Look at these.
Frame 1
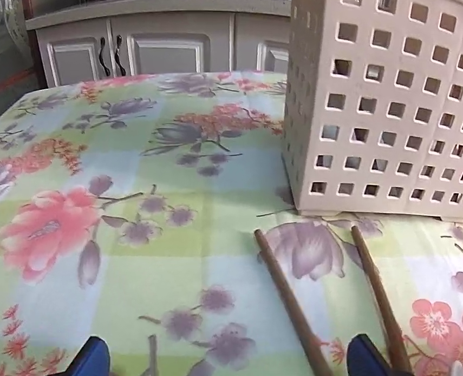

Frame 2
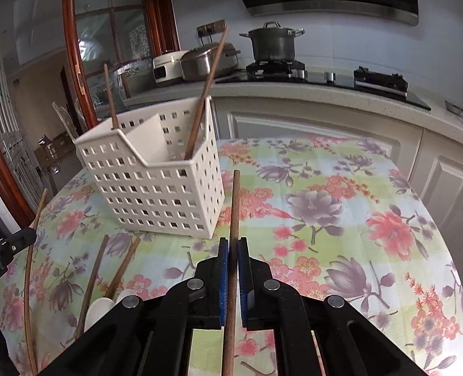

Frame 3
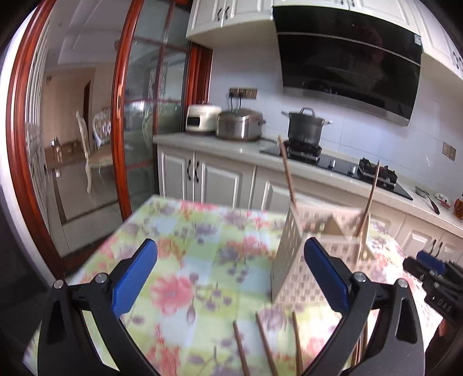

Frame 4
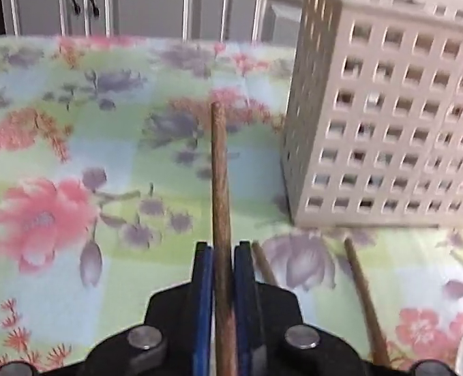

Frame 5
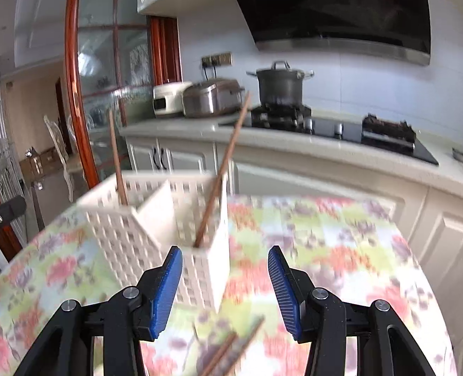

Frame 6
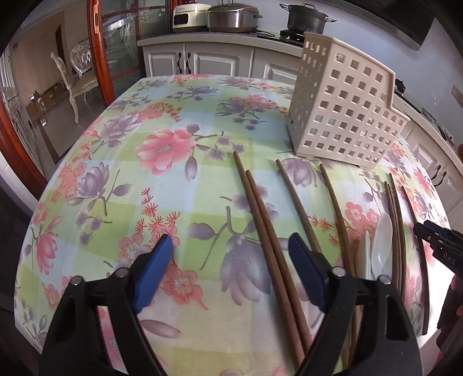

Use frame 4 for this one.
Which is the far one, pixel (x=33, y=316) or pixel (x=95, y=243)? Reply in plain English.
As for pixel (x=33, y=316) and pixel (x=95, y=243), the farther away is pixel (x=95, y=243).

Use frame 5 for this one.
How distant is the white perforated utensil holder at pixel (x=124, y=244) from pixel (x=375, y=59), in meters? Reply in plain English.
Straight-line distance, pixel (x=375, y=59) to the white perforated utensil holder at pixel (x=124, y=244): 1.202 meters.

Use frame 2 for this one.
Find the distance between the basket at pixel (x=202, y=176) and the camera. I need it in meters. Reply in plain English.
The basket at pixel (x=202, y=176) is at a depth of 0.203 meters.

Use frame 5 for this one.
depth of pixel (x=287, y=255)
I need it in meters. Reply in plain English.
The scene depth at pixel (x=287, y=255) is 0.318 meters.

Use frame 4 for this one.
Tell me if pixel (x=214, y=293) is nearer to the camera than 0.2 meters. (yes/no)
yes

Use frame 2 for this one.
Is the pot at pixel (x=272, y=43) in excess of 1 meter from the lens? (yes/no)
no

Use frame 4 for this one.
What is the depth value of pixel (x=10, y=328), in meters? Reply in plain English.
Pixel (x=10, y=328) has a depth from the camera of 0.191 meters.

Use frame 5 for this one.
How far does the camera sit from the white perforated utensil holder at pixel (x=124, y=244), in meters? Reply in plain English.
Measured from the camera, the white perforated utensil holder at pixel (x=124, y=244) is 0.201 meters away.

